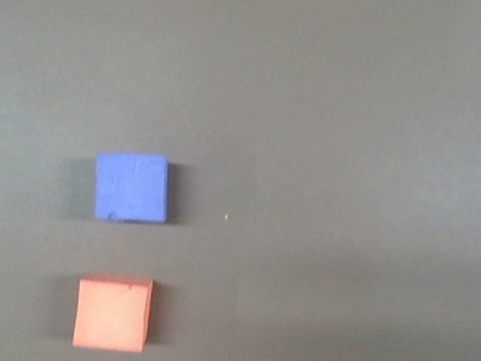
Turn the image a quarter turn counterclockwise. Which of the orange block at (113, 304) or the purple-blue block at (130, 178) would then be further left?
the purple-blue block

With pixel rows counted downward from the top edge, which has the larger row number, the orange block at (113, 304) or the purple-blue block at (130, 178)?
the orange block

